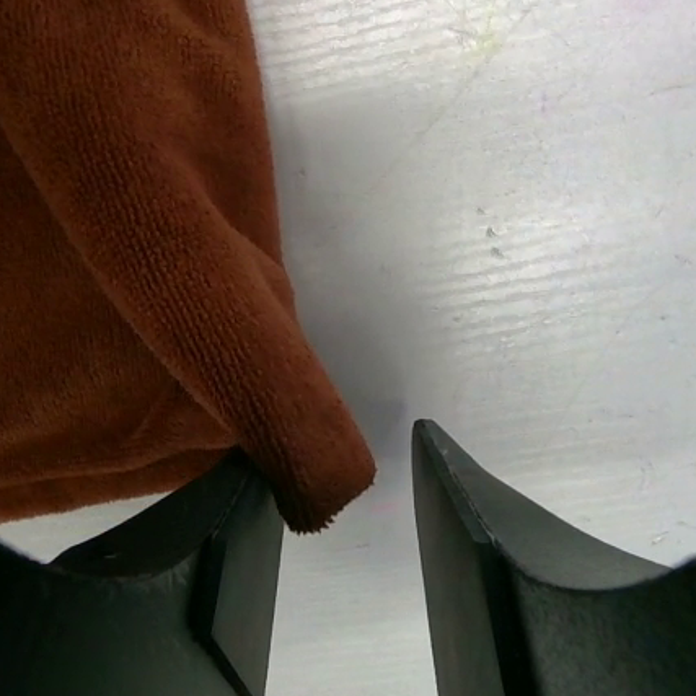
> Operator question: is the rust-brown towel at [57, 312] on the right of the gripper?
no
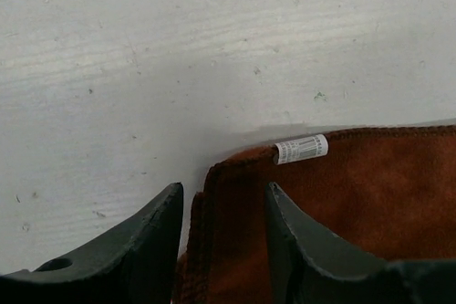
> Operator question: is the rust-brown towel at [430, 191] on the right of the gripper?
yes
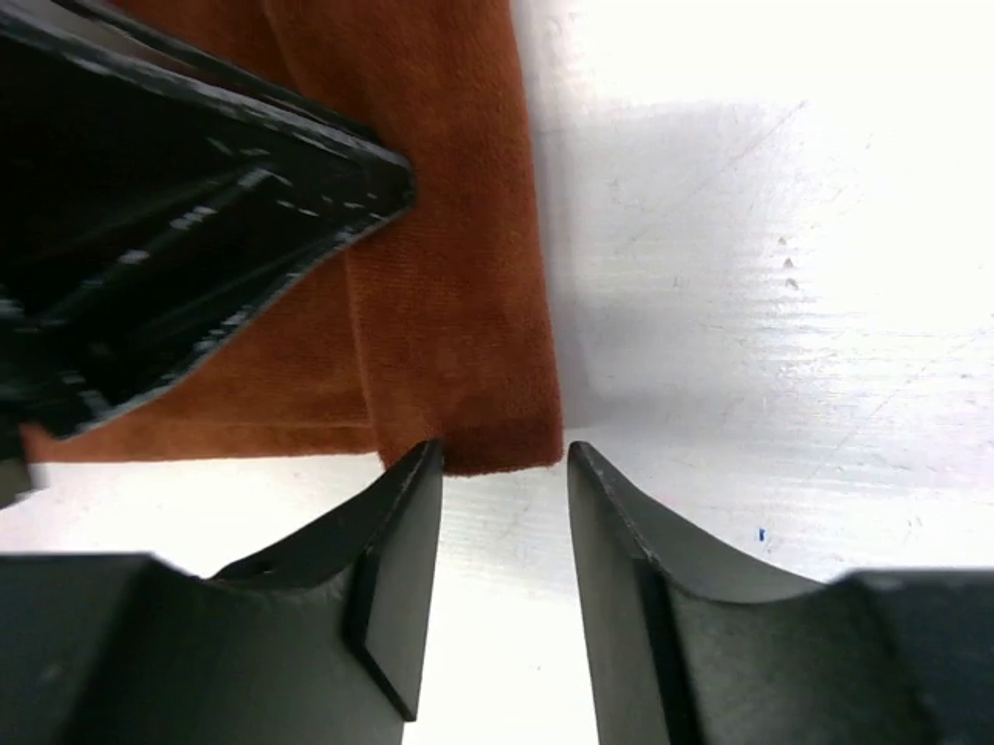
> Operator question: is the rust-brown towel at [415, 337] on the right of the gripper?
no
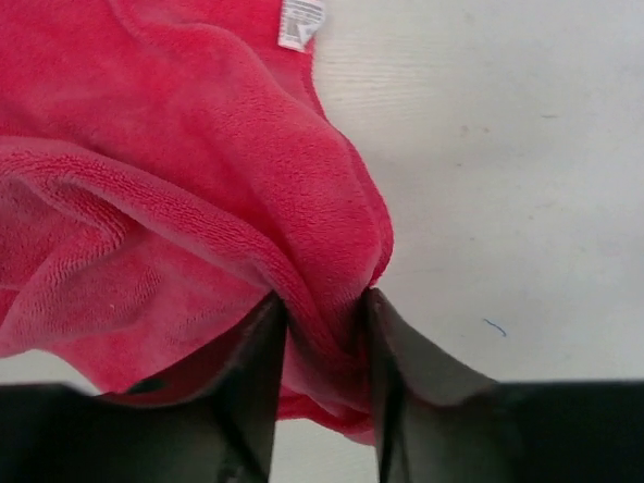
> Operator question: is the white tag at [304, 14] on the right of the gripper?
no
